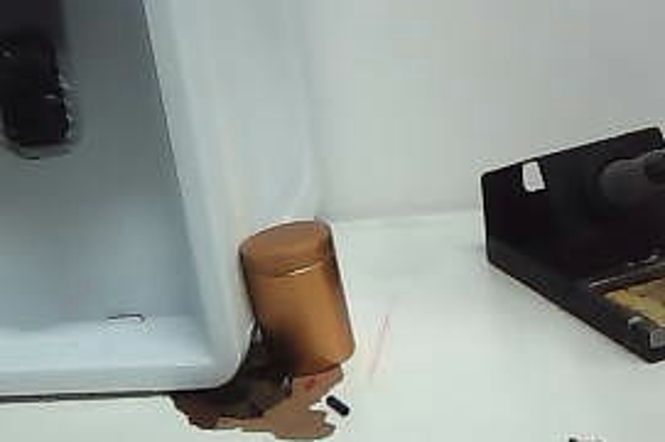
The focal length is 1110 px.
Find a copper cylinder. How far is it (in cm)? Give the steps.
Pixel: (293, 298)
Edge pixels: (280, 223), (313, 375)
Apparent span = √((313 − 280)² + (375 − 223)²) = 156 px
Real span ≈ 7.8 cm
Depth = focal length × real span ÷ apparent span = 1110 × 7.8 ÷ 156 = 55.5 cm
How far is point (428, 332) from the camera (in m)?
0.588
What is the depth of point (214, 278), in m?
0.534
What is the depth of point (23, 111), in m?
0.508
